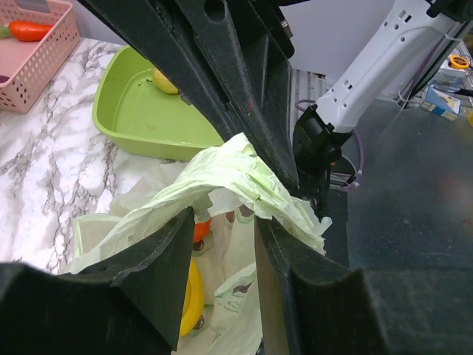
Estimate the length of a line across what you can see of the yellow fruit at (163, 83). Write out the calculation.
Physical size ≈ 6.1 cm
Opposite edges: (152, 72), (173, 93)
Size in the image = √((173 - 152)² + (93 - 72)²) = 30 px
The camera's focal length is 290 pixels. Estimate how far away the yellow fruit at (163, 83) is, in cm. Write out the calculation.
Distance from the camera = focal length × physical size / size in the image = 290 × 6.1 / 30 = 59.0 cm
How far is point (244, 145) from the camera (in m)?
0.123
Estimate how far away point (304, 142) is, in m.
0.502
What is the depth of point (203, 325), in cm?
41.3
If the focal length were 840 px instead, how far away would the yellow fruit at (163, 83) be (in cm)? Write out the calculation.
Distance from the camera = focal length × physical size / size in the image = 840 × 6.1 / 30 = 170.8 cm
